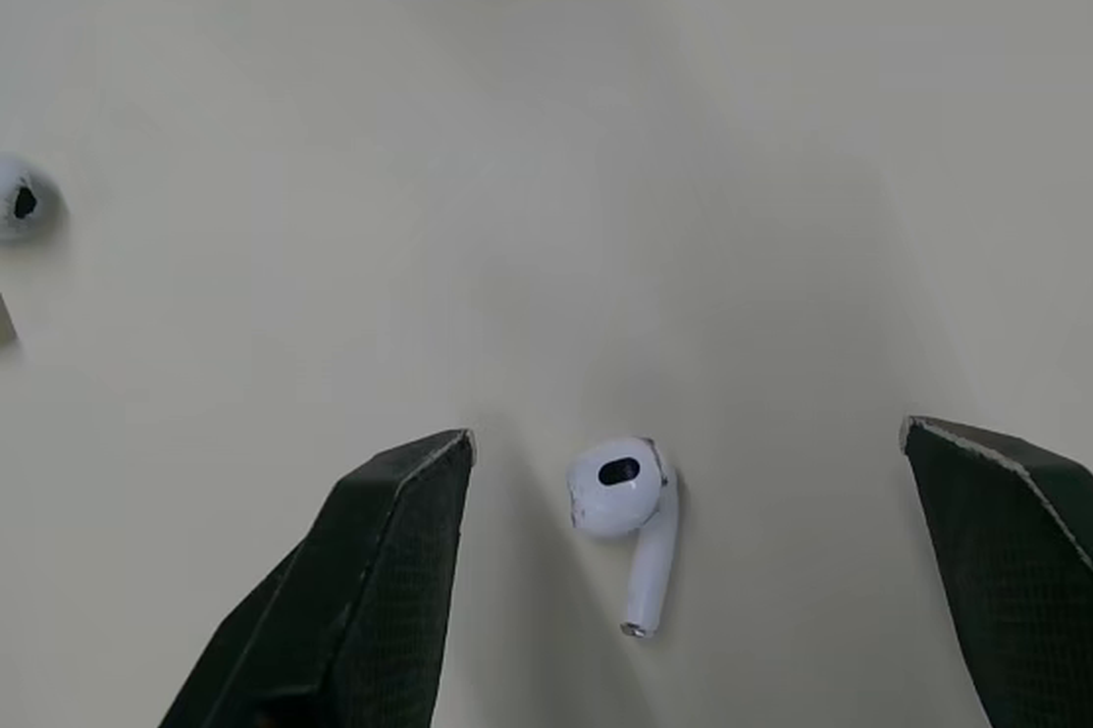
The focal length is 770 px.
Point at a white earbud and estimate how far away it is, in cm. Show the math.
Position in the image: (621, 483)
Opposite edges: (618, 440), (638, 636)
Size in pixels = √((638 − 618)² + (636 − 440)²) = 197 px
Actual size ≈ 3.0 cm
Distance from the camera = focal length × actual size ÷ size in pixels = 770 × 3.0 ÷ 197 = 11.7 cm
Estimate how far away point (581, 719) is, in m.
0.118
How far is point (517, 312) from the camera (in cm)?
12.5
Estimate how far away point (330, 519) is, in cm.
7.1
